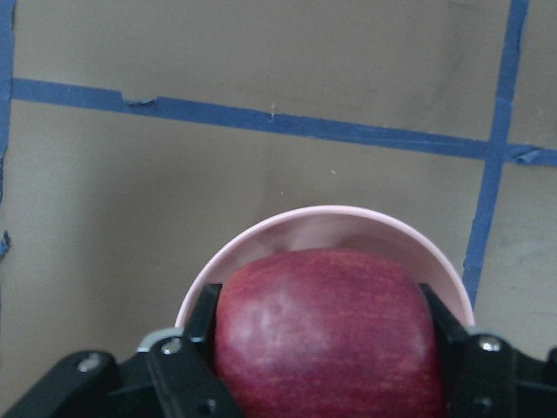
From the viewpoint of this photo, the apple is 11.1 cm away.
